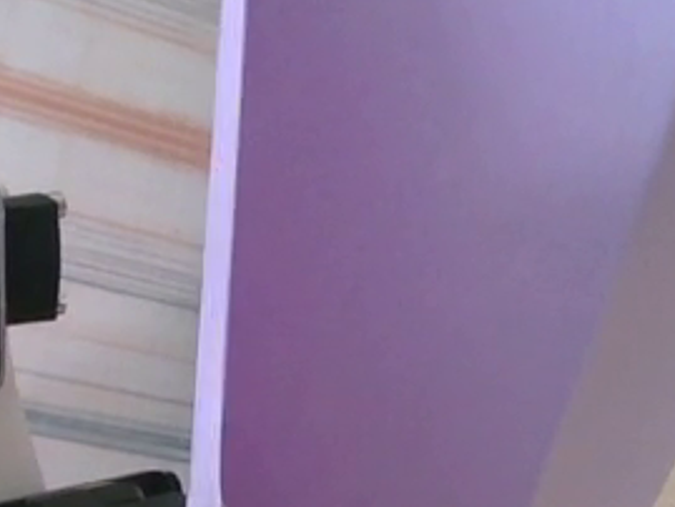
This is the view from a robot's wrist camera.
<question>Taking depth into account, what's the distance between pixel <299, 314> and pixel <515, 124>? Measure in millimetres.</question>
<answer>38 millimetres</answer>
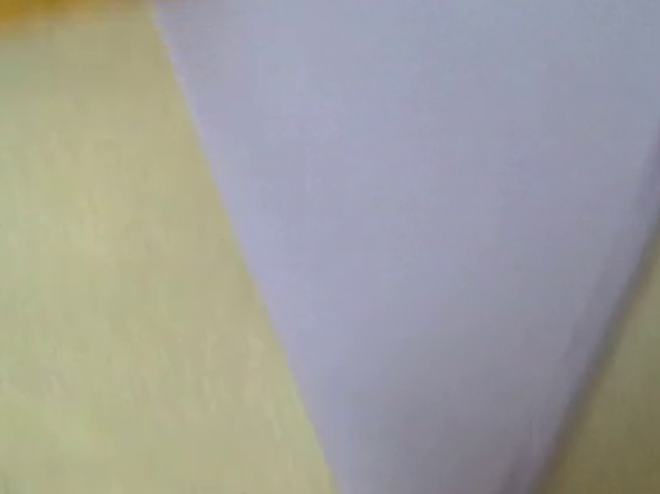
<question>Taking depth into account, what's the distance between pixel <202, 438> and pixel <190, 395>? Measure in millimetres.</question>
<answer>5 millimetres</answer>
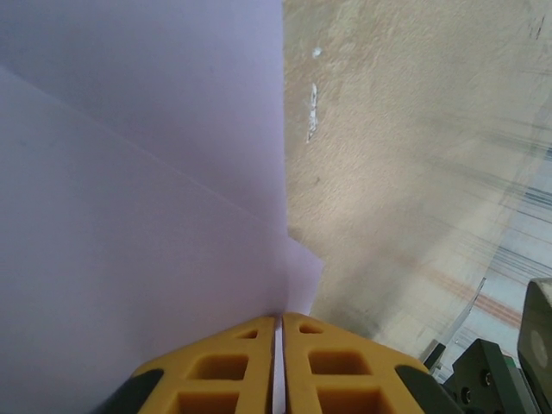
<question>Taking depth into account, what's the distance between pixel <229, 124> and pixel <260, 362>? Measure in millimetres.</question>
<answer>46 millimetres</answer>
